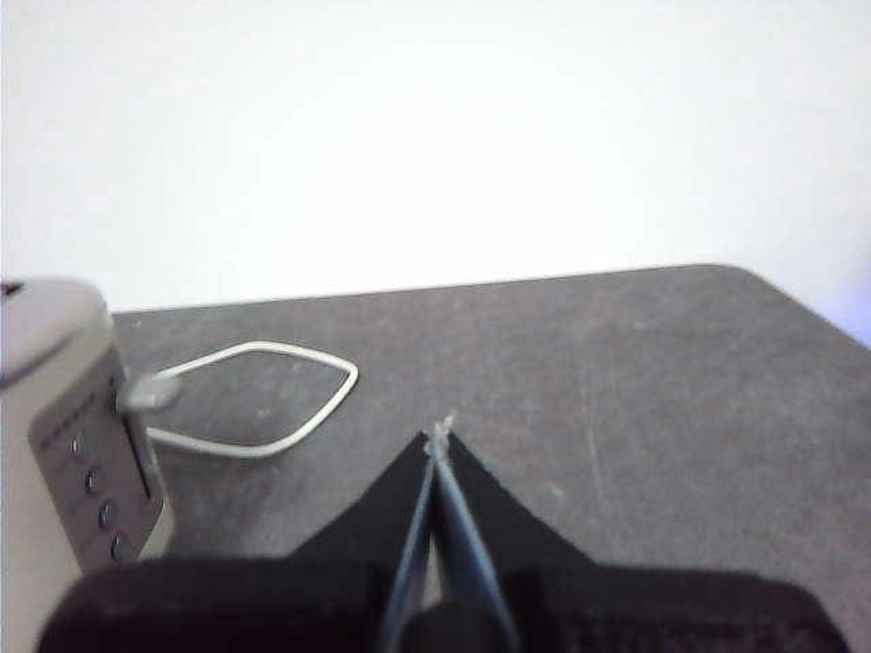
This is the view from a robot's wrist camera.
### how much do we shift the wrist sideways to center the fingers on the button near x=106, y=517
Report lengths in m. A rough figure will do.
left by 0.16 m

### How far ahead of the fingertips is the button near x=106, y=517, measured along the gripper's pointing direction? Report lengths in m. A rough figure will do.
0.13 m

### Vertically, in the tool's frame, how far is it from the tool tip's line to the button near x=106, y=517? Report lengths in m. A rough figure will do.
down by 0.12 m

